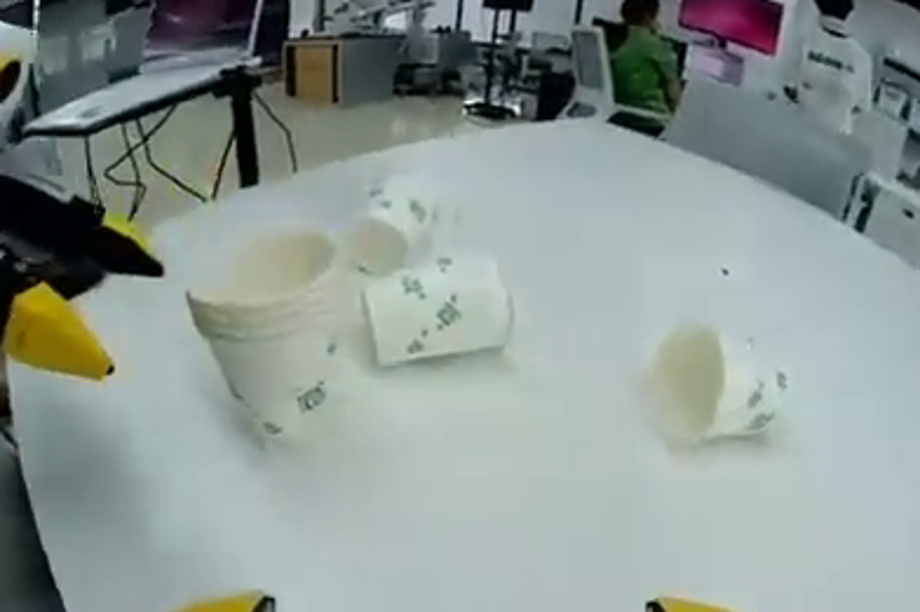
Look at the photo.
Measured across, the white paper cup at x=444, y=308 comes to 0.056 m.
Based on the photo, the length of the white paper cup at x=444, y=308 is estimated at 0.085 m.
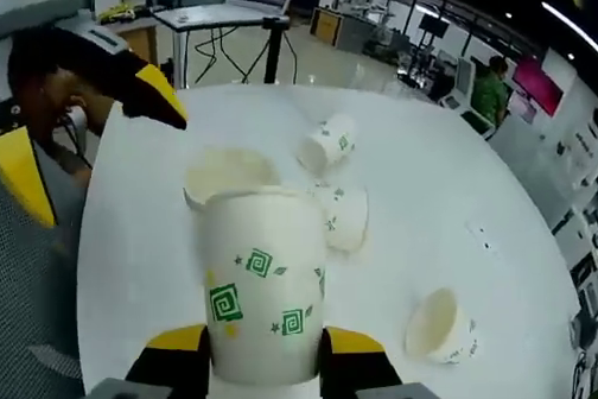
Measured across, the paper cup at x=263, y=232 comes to 0.047 m.
